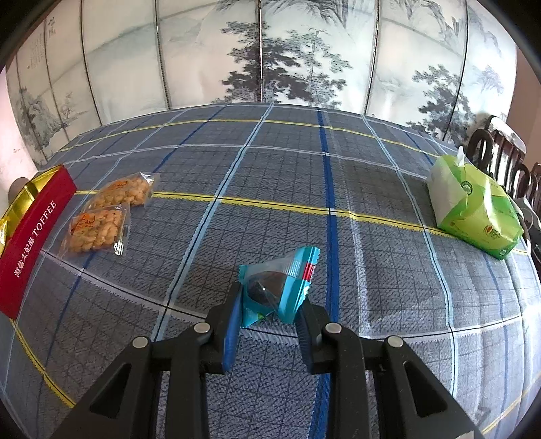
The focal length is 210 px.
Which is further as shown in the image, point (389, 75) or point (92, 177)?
point (389, 75)

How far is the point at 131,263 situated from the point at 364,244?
0.618ft

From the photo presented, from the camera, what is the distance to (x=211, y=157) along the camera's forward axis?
0.795 ft

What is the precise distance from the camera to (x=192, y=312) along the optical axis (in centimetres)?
12.0

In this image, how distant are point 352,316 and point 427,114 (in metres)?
1.14

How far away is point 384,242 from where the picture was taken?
6.09 inches

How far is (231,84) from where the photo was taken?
736 mm

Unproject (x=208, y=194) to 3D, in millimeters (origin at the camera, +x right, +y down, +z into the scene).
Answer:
(-56, -38, 193)

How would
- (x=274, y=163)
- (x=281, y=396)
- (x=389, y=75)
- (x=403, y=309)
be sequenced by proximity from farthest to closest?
(x=389, y=75), (x=274, y=163), (x=403, y=309), (x=281, y=396)

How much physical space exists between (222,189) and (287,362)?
161 millimetres

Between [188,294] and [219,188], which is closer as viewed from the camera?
[188,294]

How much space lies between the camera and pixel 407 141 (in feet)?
1.02

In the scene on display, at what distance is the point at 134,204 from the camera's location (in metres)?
0.18

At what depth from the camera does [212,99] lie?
2.634 ft

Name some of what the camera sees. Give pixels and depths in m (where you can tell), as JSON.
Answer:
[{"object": "green tissue pack", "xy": [473, 209]}, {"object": "plaid cloth", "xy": [271, 169], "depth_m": 0.220}, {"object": "painted screen", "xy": [271, 51]}, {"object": "blue packet", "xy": [281, 287], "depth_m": 0.101}]

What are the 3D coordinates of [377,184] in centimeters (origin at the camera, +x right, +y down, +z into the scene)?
(12.6, -5.6, 20.8)

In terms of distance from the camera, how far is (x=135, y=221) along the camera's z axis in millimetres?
172

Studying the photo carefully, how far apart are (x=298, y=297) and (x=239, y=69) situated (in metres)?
0.94
